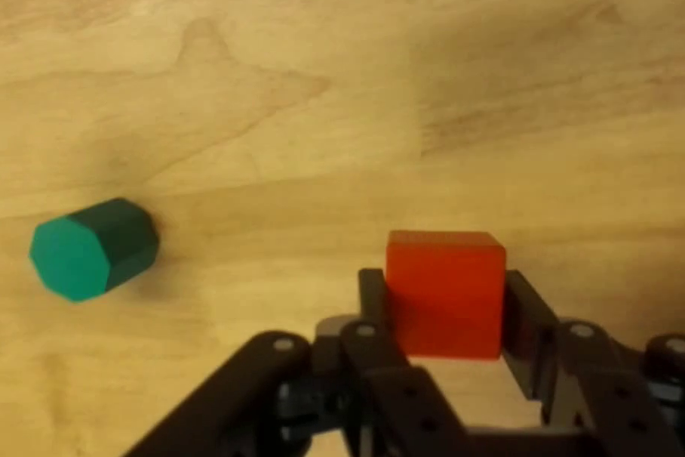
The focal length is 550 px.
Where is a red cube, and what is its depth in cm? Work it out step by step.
Pixel: (446, 301)
Edge pixels: (387, 292), (503, 297)
Apparent size = sqrt((503 - 387)**2 + (297 - 292)**2) = 116 px
Real size ~ 3.1 cm
Distance = focal length * real size / apparent size = 550 * 3.1 / 116 = 14.7 cm
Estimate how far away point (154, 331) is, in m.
0.279
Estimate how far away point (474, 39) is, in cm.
20.6
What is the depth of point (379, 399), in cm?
9.4
